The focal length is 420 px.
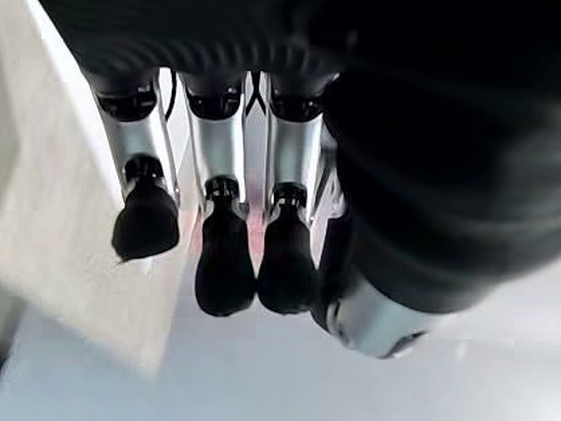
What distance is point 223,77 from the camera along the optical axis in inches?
4.17

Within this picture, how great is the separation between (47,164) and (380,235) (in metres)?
0.21

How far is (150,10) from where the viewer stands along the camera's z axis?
0.258 ft

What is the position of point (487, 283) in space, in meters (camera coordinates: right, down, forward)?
(0.041, 0.015, 0.084)

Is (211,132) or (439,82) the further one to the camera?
(211,132)

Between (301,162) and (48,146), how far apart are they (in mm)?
162

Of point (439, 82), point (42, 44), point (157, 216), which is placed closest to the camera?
point (439, 82)

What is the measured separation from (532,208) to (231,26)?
0.193ft

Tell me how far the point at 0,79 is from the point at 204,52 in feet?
0.54

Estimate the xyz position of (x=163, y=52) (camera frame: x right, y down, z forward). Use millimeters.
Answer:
(-24, -32, 90)

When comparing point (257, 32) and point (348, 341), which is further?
point (348, 341)

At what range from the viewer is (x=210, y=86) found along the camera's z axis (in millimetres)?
120

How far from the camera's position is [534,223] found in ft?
0.23

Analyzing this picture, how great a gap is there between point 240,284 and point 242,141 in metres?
0.05

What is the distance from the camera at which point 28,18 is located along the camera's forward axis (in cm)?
20.9

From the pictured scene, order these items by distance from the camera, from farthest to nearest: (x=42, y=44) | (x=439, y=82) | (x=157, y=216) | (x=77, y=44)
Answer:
(x=42, y=44) > (x=157, y=216) > (x=77, y=44) > (x=439, y=82)

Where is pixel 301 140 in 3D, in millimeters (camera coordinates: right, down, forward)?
(6, -21, 129)

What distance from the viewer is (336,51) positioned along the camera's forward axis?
0.07 meters

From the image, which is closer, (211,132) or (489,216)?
(489,216)

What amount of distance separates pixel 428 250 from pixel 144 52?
0.07 metres

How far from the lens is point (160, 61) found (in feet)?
0.31

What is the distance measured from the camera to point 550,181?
64 millimetres

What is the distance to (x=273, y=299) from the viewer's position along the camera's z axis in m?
0.13
